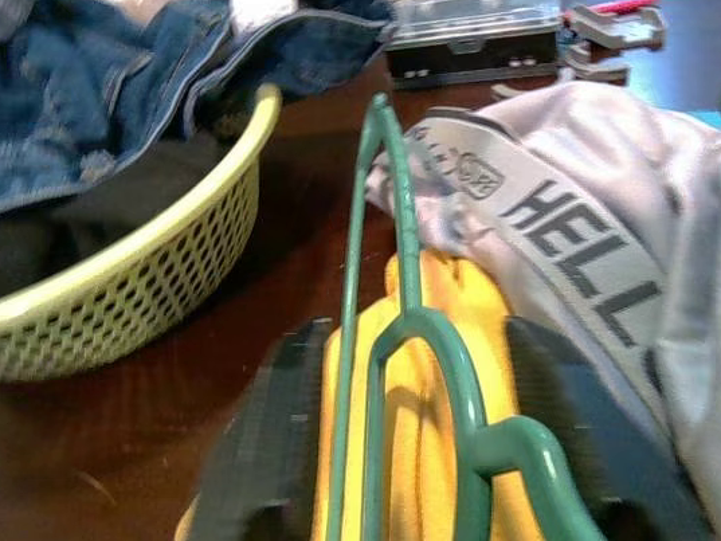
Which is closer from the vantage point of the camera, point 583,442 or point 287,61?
point 583,442

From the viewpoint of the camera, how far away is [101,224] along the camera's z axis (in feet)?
0.87

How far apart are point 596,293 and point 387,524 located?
3.51 inches

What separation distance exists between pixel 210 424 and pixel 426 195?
15.6 cm

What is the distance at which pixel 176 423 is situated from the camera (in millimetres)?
282

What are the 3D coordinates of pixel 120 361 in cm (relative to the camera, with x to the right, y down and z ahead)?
(-13.9, 5.3, 32.1)

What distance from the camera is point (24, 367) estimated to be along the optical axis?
271 millimetres

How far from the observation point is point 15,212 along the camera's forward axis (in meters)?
0.28

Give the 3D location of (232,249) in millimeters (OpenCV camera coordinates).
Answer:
(-75, -13, 323)

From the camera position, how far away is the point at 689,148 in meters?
0.18

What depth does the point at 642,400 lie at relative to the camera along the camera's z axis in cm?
13.9

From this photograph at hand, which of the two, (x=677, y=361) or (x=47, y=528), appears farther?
(x=47, y=528)

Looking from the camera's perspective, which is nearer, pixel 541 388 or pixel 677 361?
pixel 541 388

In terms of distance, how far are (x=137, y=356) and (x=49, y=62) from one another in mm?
208

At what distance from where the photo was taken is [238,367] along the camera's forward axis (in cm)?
30.1

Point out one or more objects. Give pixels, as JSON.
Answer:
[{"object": "green mesh basket", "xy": [116, 285]}]

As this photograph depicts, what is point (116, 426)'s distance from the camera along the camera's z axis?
289mm

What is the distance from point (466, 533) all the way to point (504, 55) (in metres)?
0.44
